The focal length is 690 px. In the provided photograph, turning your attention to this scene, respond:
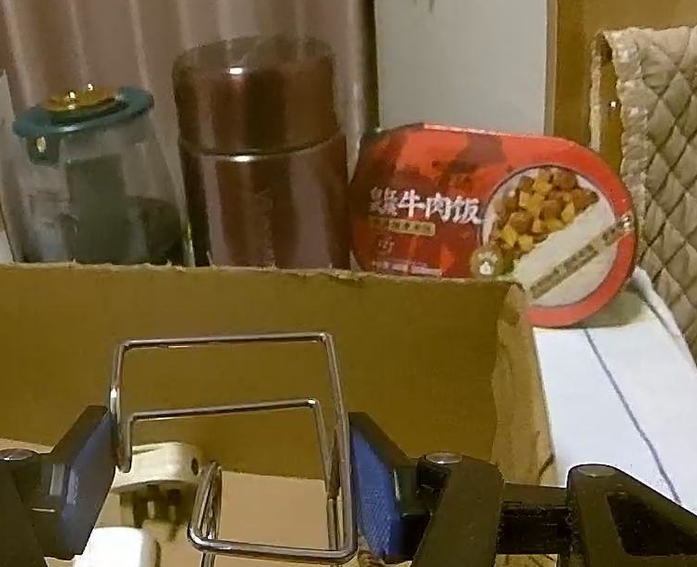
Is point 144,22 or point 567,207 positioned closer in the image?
point 567,207

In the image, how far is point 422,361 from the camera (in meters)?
0.32

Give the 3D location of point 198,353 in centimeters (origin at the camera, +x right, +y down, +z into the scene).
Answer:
(-7.3, 3.5, 33.4)

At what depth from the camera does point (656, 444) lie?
0.39 metres

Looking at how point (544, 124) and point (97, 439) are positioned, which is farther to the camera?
point (544, 124)

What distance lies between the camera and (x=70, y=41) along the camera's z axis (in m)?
1.27

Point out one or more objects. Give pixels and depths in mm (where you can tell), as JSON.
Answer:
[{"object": "wire rack", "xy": [261, 453]}, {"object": "open cardboard box", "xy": [191, 309], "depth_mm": 323}]

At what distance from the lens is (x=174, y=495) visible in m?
0.35

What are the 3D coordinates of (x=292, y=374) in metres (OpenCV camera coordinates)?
(-0.027, 0.044, 0.335)

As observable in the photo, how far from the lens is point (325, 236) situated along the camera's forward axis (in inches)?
18.59

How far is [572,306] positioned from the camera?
0.48 metres

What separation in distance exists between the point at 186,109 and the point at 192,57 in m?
0.04

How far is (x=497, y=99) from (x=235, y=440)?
1.592 ft

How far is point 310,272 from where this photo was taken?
307 mm

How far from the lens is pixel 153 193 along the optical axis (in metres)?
0.48

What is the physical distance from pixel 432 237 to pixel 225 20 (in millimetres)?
916

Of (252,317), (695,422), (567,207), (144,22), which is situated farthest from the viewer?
(144,22)

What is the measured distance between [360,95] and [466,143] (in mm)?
934
